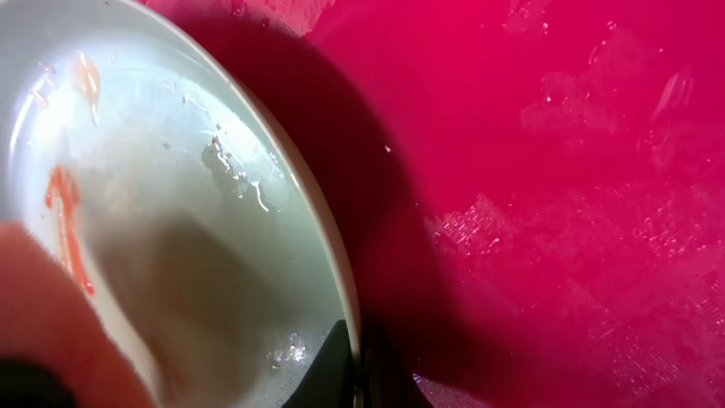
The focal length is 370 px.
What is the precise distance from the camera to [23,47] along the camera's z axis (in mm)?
122

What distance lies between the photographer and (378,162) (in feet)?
0.287

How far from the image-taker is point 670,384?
2.68 inches

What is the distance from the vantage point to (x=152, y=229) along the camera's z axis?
12.4cm

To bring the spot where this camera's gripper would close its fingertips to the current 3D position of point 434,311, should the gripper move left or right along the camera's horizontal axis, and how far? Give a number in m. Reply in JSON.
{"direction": "right", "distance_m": 0.018}

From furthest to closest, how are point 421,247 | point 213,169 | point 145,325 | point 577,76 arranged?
point 145,325 → point 213,169 → point 421,247 → point 577,76

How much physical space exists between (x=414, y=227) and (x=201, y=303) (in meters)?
0.079

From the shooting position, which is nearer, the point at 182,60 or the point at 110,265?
the point at 182,60

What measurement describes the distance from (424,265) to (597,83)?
5.0 cm

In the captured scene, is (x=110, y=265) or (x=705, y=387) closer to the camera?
(x=705, y=387)

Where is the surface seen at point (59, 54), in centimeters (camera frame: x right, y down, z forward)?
(-9.7, -4.8, 11.8)

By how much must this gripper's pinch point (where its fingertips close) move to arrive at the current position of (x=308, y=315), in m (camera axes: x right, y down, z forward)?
(-0.014, -0.003, 0.009)

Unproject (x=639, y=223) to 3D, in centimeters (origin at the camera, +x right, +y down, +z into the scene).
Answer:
(5.0, 0.4, 6.6)

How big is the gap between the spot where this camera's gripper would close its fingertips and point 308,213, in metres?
0.035

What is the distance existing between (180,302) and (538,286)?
4.37 inches

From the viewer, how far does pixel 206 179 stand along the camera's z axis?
0.361 feet

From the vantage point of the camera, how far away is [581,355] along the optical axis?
0.244 feet

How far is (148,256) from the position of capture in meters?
0.127

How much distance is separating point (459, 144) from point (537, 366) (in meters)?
0.051

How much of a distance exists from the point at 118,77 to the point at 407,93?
93 mm

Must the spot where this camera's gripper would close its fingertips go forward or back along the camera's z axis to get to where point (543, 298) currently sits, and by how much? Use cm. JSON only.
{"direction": "back", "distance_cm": 1.9}

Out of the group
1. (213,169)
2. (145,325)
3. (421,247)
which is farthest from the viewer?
(145,325)

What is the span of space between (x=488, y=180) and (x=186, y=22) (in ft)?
0.317

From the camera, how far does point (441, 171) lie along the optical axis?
8.1cm

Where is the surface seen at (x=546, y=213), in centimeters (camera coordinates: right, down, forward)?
(3.7, 0.2, 7.2)

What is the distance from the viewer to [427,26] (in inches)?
2.99

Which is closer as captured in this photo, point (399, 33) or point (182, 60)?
point (399, 33)
